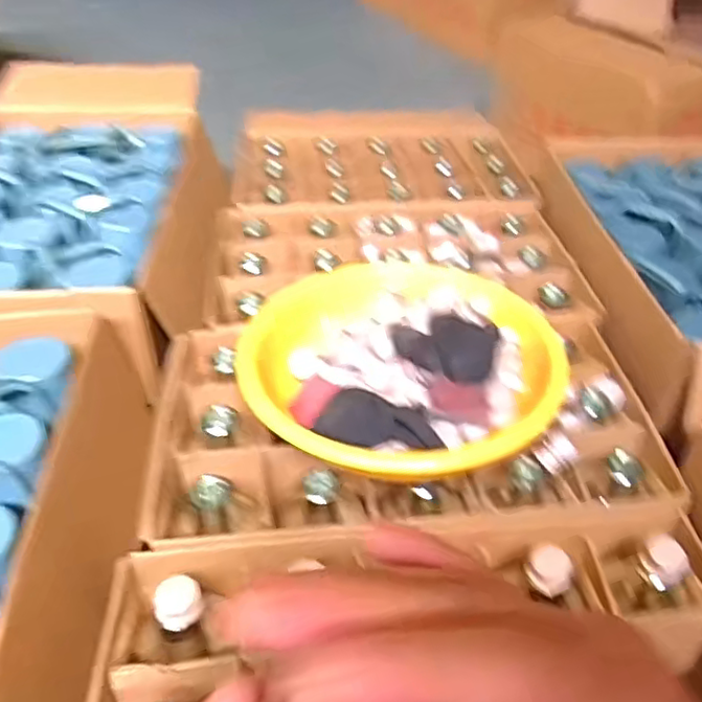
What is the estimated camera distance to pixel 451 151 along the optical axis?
144.9 centimetres

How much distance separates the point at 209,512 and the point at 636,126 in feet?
4.937

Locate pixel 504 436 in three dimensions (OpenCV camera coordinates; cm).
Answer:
(17.4, 9.7, 74.7)

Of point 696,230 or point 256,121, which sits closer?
point 696,230

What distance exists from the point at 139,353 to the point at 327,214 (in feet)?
1.432

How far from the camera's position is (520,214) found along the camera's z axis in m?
1.229

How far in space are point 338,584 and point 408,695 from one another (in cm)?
3.5

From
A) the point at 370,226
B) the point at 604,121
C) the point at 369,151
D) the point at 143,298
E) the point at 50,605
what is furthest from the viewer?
the point at 604,121

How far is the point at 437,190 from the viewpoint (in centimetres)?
133.6

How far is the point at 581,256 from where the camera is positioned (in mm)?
1103

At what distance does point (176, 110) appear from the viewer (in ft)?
4.659

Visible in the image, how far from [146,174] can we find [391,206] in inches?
17.21

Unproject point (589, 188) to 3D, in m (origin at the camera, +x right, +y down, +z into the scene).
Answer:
(0.436, -0.296, 1.206)

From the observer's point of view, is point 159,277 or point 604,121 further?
point 604,121

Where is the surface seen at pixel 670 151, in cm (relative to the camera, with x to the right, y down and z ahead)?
(68.4, -42.9, 140.5)

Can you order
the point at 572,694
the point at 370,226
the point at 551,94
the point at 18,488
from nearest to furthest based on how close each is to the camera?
the point at 572,694 < the point at 18,488 < the point at 370,226 < the point at 551,94

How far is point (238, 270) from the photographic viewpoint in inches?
43.93

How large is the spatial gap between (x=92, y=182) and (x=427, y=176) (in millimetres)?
629

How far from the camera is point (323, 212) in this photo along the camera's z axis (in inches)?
48.09

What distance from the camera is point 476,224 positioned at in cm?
119.7

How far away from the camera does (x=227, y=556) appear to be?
660 millimetres

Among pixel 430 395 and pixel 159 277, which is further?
pixel 159 277

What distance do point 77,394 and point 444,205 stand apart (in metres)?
0.738
